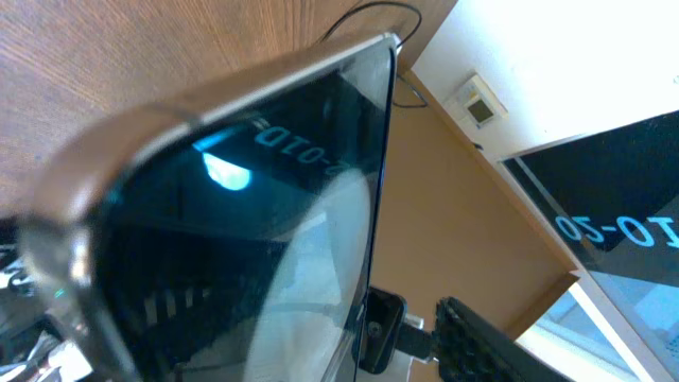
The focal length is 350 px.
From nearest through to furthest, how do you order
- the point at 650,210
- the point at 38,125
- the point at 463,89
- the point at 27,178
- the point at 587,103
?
the point at 38,125 → the point at 27,178 → the point at 587,103 → the point at 650,210 → the point at 463,89

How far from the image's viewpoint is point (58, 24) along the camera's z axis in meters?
0.183

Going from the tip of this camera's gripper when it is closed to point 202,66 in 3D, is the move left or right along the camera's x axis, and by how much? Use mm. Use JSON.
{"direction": "left", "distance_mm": 121}

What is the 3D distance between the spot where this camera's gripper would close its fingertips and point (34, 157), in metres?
0.289

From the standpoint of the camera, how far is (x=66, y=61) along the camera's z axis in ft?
0.673

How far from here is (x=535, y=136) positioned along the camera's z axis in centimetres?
80.9

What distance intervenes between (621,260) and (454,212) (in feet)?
1.416

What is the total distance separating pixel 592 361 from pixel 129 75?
1637mm

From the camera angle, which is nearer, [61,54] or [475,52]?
[61,54]

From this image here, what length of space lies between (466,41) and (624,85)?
1.085ft

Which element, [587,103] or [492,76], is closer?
[587,103]

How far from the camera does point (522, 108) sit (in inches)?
30.73

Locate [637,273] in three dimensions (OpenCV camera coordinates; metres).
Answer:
(0.756, 0.207, 0.867)

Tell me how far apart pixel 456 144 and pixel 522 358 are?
1.020m

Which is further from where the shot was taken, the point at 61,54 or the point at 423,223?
the point at 423,223

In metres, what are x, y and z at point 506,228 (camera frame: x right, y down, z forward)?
(0.486, 0.108, 1.001)

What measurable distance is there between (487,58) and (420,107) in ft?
0.913

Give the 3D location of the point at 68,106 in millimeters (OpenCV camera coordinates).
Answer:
(-188, -59, 237)

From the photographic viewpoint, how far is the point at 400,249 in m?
0.949

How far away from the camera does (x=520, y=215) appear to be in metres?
1.015

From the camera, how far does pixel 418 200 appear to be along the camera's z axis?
97.1 centimetres

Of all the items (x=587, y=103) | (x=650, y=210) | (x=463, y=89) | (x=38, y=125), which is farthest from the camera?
(x=463, y=89)

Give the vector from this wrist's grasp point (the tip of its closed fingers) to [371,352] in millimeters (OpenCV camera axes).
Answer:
(18, 54, 91)

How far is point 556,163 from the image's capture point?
829 millimetres

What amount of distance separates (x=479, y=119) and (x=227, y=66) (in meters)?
0.764

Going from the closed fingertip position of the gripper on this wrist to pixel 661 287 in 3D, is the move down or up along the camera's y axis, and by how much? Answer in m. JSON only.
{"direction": "down", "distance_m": 0.198}

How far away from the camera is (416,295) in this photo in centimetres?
93.8
